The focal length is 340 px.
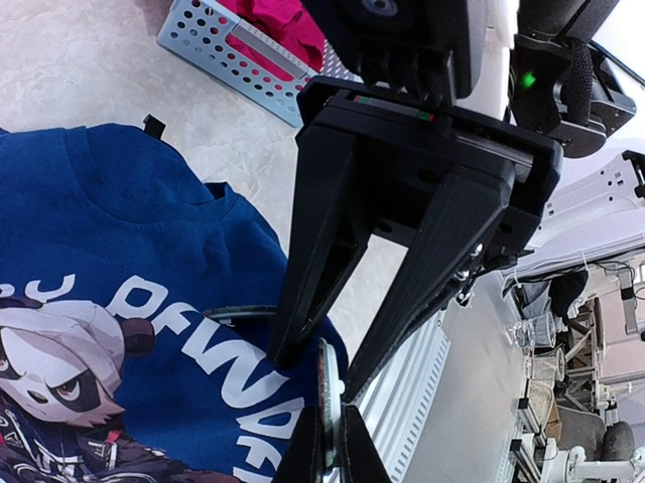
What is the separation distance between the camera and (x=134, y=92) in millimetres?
261

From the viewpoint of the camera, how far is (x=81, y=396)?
123 mm

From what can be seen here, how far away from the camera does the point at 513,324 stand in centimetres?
74.6

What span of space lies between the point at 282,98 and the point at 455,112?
0.912 feet

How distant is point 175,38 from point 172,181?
6.22 inches

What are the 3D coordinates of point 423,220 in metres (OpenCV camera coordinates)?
(0.029, -0.005, 0.097)

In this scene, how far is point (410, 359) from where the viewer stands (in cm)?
42.6

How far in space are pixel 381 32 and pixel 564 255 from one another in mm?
794

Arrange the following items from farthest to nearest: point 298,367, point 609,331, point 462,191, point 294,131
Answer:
point 609,331 → point 294,131 → point 298,367 → point 462,191

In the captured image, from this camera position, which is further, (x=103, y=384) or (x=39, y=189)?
(x=39, y=189)

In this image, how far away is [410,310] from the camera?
9.5 cm

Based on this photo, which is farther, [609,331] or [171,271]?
[609,331]

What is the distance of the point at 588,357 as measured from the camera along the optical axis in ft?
9.45

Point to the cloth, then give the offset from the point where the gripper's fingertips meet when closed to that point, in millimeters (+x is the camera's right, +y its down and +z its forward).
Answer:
(122, 222), offset (-133, -62, 117)

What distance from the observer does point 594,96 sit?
14.3 centimetres

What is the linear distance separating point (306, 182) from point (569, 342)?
13.753 ft

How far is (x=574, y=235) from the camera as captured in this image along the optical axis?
622mm

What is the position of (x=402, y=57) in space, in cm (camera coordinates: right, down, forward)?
(2.1, -4.7, 8.2)

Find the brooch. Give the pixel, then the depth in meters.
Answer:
(328, 386), 0.092 meters
